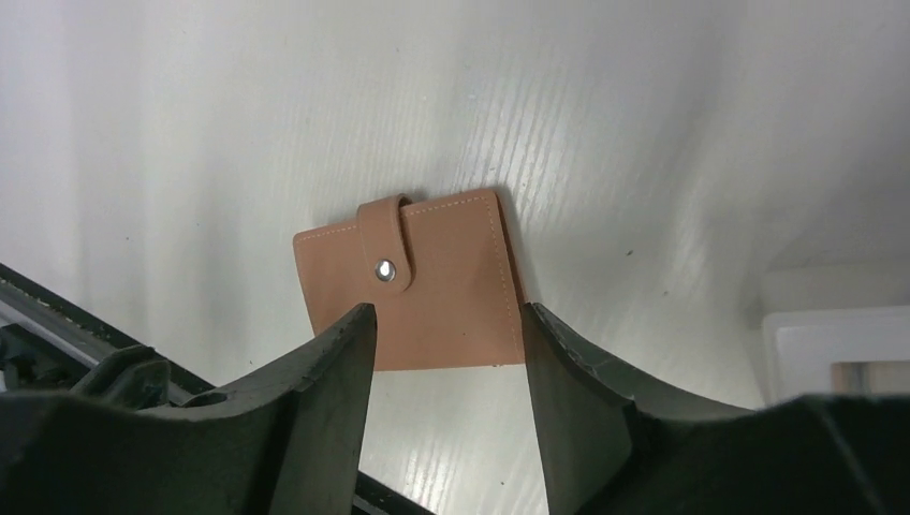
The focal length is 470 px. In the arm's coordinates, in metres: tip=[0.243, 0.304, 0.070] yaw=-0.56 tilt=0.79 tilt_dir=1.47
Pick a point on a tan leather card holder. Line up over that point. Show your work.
Tan leather card holder: at (419, 260)
Where the gripper would land: (493, 280)
Error right in the image ≈ -0.033 m
Error up in the image ≈ 0.005 m
Image right, in the arm's axes = (cos(yaw), sin(yaw)) = (cos(-0.56), sin(-0.56)) = (0.847, -0.531)
Image up, in the arm's axes = (-sin(yaw), cos(yaw)) = (0.531, 0.847)
Move = error right · image right + error up · image up = -0.033 · (0.847, -0.531) + 0.005 · (0.531, 0.847) = (-0.025, 0.022) m
Target = tip + move = (0.243, 0.304) + (-0.025, 0.022) = (0.218, 0.326) m
Distance to move = √((-0.025)² + 0.022²) = 0.033 m
Lined up already (within 0.02 m)? 0.033 ≥ 0.02, so no
